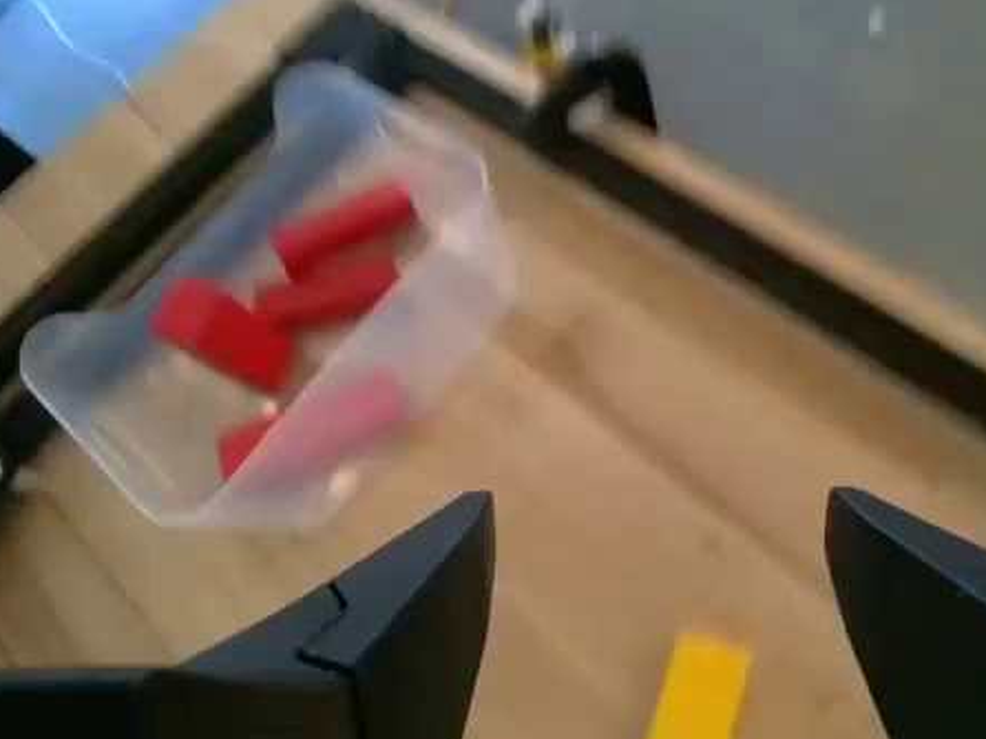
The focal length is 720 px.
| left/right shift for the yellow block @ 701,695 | 28 mm to the right |
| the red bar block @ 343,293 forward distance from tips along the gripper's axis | 275 mm |
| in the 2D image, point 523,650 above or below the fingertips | below |
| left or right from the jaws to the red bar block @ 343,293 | left |
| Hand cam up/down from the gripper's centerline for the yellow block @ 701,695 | down |
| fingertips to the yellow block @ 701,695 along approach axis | 122 mm |
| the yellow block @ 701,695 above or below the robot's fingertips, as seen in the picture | below |
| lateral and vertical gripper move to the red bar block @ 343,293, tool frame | 146 mm to the left, 26 mm down |
